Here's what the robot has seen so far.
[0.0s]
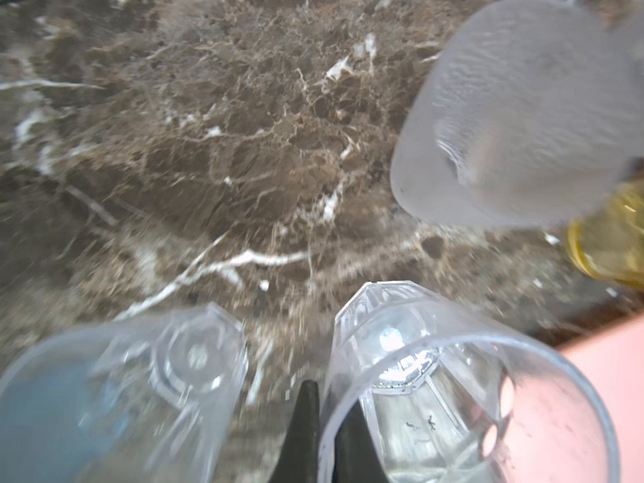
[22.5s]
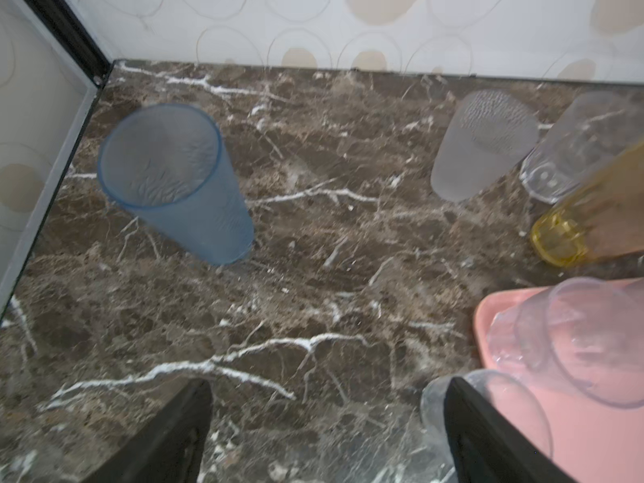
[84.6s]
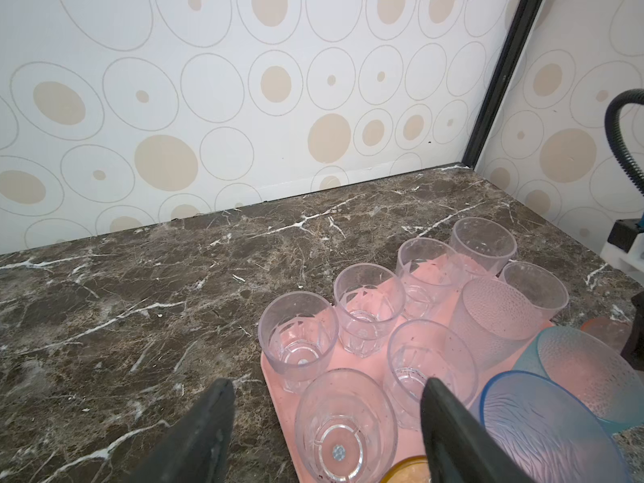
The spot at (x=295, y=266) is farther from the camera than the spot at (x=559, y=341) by nine inches.
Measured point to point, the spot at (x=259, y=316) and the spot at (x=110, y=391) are seven inches apart.
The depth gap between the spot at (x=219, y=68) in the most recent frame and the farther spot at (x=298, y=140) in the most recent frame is five inches.
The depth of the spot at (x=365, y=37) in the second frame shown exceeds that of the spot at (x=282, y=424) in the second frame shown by six inches.
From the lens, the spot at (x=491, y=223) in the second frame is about thirteen inches away.
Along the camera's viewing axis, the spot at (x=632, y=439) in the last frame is eleven inches out.
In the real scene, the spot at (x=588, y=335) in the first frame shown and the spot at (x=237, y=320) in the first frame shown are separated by ten inches, point to point.
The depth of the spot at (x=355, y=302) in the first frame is seven inches.
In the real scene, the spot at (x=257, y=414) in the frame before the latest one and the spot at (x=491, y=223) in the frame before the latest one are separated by thirteen inches, point to point.
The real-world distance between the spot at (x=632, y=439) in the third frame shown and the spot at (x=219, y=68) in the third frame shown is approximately twenty-nine inches.
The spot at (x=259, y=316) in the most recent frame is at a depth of sixteen inches.
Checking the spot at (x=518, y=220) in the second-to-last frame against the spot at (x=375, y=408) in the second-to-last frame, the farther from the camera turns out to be the spot at (x=518, y=220) in the second-to-last frame.
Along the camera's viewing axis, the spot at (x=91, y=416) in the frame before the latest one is ten inches out.
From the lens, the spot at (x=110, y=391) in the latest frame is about thirteen inches away.
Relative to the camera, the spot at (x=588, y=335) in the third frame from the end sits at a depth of seven inches.
